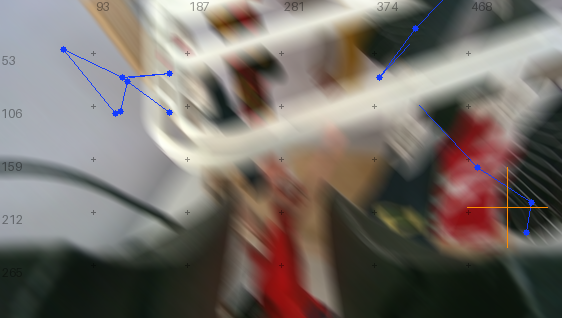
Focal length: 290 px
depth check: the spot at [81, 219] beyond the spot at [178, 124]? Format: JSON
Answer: {"answer": true}
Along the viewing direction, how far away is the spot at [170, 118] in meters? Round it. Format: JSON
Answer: {"answer_m": 0.15}
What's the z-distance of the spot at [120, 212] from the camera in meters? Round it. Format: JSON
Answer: {"answer_m": 0.72}
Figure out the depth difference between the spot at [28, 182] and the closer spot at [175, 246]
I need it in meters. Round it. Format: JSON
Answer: {"answer_m": 0.46}
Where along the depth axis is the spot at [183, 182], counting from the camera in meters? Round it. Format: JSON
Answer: {"answer_m": 0.78}
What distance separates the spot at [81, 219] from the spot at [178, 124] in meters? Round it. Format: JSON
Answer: {"answer_m": 0.65}
